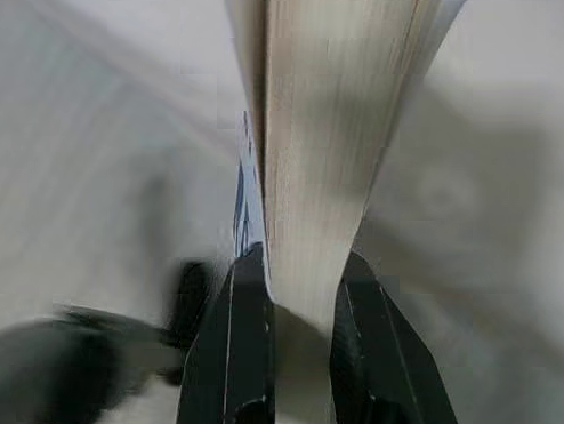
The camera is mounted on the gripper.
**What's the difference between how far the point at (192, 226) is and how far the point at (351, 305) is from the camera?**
around 64.2 cm

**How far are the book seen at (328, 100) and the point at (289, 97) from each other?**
around 0.6 cm

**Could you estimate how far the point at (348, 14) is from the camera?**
around 6.7 cm

